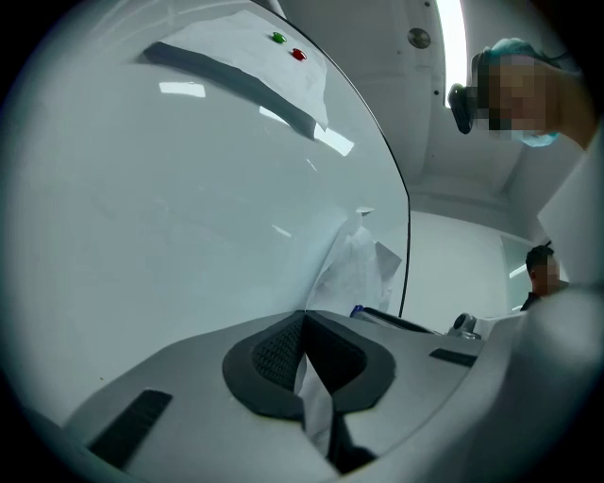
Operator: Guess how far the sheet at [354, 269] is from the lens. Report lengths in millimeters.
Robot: 159
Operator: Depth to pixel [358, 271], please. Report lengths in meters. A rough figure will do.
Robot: 0.16
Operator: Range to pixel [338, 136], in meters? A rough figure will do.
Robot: 0.17
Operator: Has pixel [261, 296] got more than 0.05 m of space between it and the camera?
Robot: Yes
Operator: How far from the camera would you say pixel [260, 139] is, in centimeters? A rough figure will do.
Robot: 9
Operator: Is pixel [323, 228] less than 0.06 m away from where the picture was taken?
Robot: No
